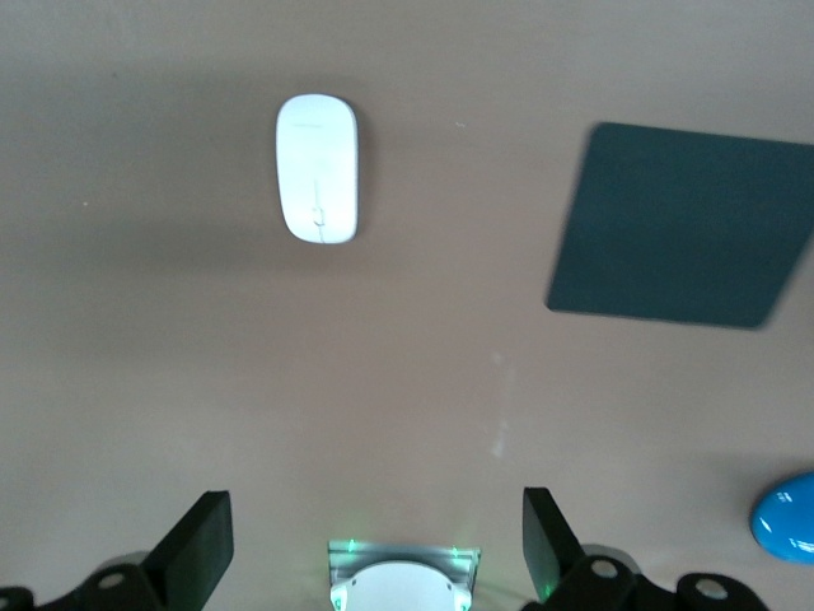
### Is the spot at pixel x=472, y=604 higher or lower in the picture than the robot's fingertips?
lower

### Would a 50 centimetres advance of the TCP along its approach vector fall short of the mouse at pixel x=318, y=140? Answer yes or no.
no

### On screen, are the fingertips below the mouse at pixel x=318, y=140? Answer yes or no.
yes

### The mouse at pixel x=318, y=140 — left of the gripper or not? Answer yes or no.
yes

